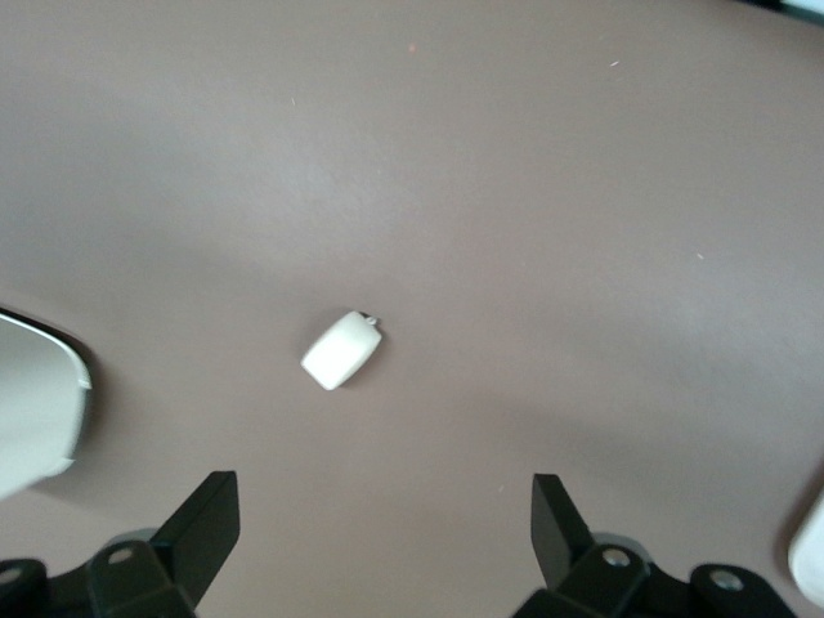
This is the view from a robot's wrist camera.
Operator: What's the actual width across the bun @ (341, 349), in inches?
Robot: Around 1.6 inches.
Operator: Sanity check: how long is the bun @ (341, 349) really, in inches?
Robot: Around 2.7 inches.
